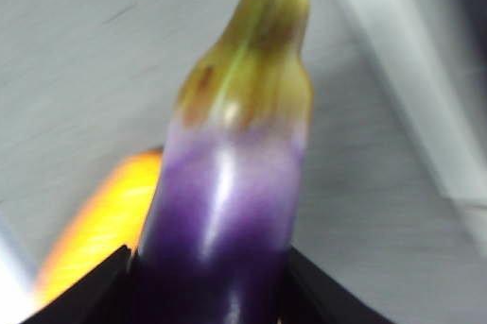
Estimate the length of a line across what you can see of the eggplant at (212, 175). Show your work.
Physical size ~ 3.2 cm
Edges: (162, 168), (297, 188)
Size in the image = sqrt((297 - 162)**2 + (188 - 168)**2) = 136 px
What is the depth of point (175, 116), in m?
0.10
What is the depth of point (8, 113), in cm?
30.8
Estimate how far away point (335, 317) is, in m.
0.08
